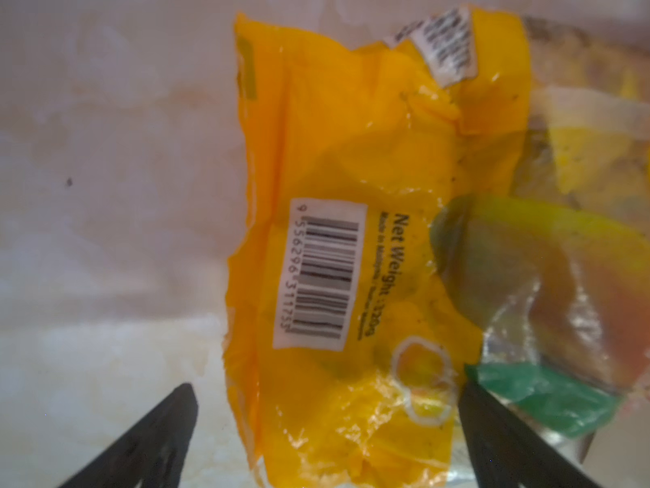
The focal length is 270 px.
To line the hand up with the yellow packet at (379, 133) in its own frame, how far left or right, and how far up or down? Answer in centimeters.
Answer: right: 1.5 centimeters, then up: 8.0 centimeters
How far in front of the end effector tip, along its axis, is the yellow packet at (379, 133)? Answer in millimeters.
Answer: 16 millimeters
